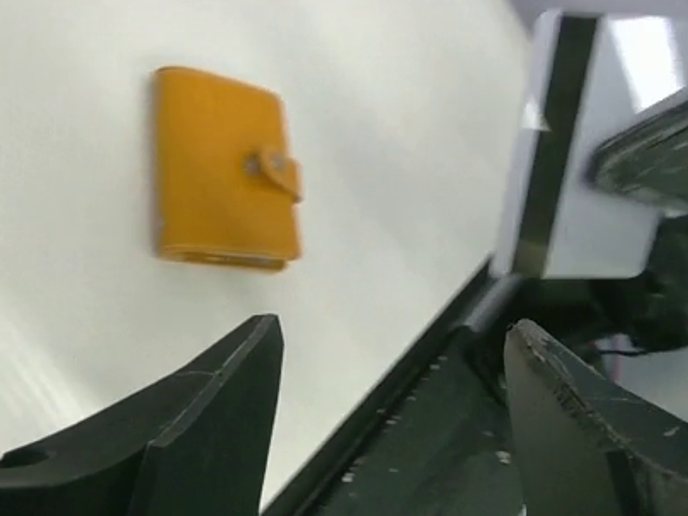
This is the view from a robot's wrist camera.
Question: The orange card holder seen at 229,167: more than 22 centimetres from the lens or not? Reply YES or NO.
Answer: YES

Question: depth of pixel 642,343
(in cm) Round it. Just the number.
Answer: 43

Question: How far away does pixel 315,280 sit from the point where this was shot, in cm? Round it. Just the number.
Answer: 39

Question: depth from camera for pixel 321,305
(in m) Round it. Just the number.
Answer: 0.39

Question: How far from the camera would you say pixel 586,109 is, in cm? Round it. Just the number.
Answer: 19

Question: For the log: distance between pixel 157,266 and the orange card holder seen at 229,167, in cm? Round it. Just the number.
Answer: 7

